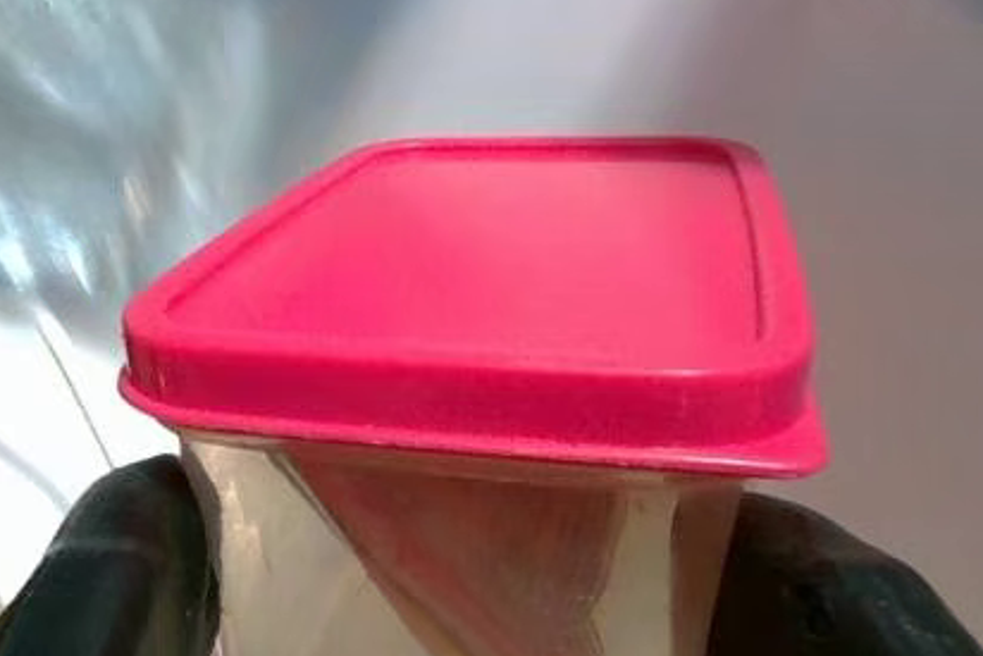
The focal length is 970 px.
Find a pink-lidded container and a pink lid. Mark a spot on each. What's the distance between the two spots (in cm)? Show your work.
Pink-lidded container: pixel (475, 385), depth: about 7.2 cm
Pink lid: pixel (564, 299), depth: about 8.6 cm
Offset across the image: about 1.2 cm
Depth offset = 8.6 - 7.2 = 1.4 cm
Total distance = sqrt(offset across the image^2 + depth offset^2) = sqrt(1.2^2 + 1.4^2) = 1.8 cm
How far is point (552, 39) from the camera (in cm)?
17.7
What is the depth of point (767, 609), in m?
0.080
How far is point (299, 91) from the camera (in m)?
0.205
